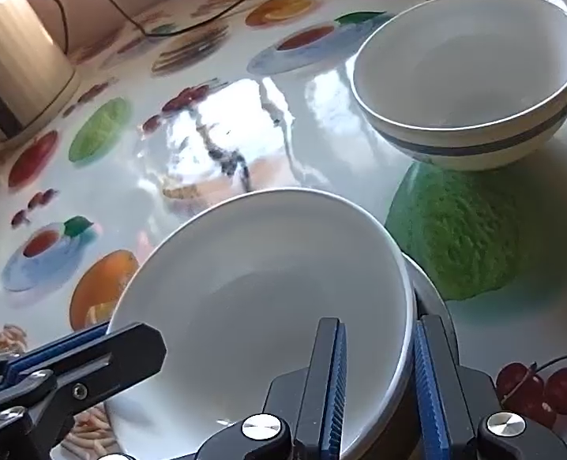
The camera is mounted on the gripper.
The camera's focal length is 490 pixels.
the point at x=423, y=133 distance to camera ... 18 centimetres
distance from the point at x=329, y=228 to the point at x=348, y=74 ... 21 centimetres
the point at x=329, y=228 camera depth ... 16 centimetres
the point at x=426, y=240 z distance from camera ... 22 centimetres
